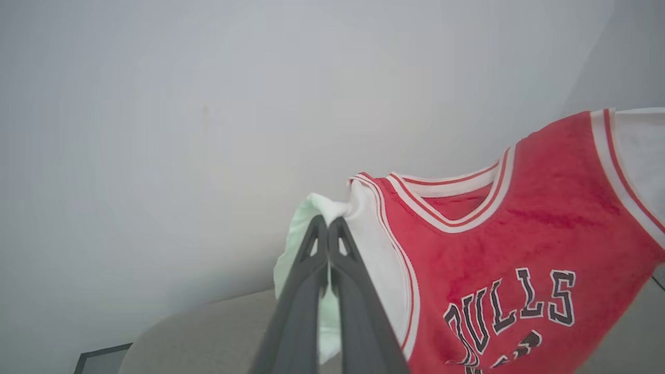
Along the camera's viewing axis, point 310,117 is 41.7 centimetres out.
Of point 178,76 and point 315,139, the more distant from the viewpoint is point 315,139.
Measured point to point, point 315,139 and point 371,105 are 11.1 centimetres apart.
From the lens, point 371,105 is about 42.7 centimetres away.
Of point 413,85 and point 200,207, the camera is closer to point 413,85.
Judging by eye, point 245,194 is 49.3 centimetres from the camera.
